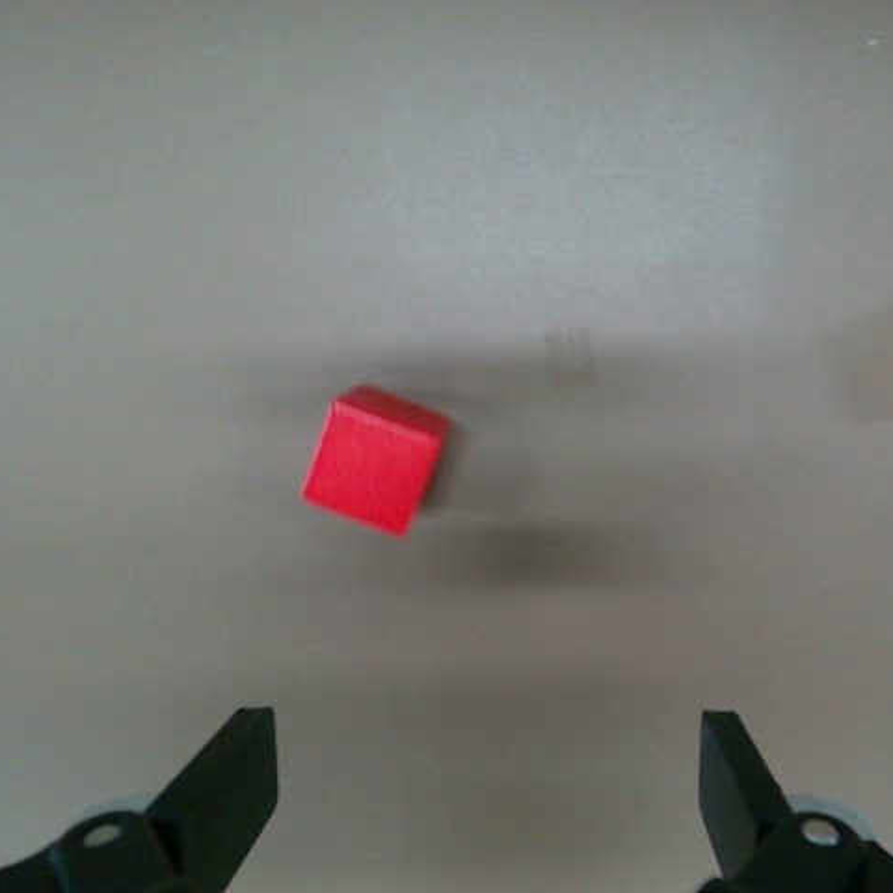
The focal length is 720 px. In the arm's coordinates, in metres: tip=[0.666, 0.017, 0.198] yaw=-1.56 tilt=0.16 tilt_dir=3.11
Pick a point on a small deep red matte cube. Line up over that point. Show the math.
Small deep red matte cube: at (378, 445)
Going straight down, the gripper lands at: (517, 476)
Offset right in the image ≈ -0.059 m
Offset up in the image ≈ 0.029 m
Image right, in the arm's axes = (cos(yaw), sin(yaw)) = (cos(-1.56), sin(-1.56)) = (0.011, -1.000)
Image up, in the arm's axes = (-sin(yaw), cos(yaw)) = (1.000, 0.011)
Move = offset right × image right + offset up × image up = -0.059 × (0.011, -1.000) + 0.029 × (1.000, 0.011) = (0.028, 0.059) m
Target = tip + move = (0.666, 0.017) + (0.028, 0.059) = (0.694, 0.076) m
Distance to move = √(0.028² + 0.059²) = 0.065 m
Lined up before moving (within 0.02 m)? 0.065 ≥ 0.02, so no
